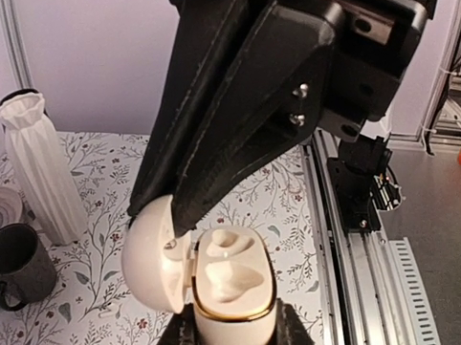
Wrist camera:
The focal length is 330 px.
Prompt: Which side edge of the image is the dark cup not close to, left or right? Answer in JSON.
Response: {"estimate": "right"}

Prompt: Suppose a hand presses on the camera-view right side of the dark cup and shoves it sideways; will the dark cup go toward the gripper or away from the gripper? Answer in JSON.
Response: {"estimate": "away from the gripper"}

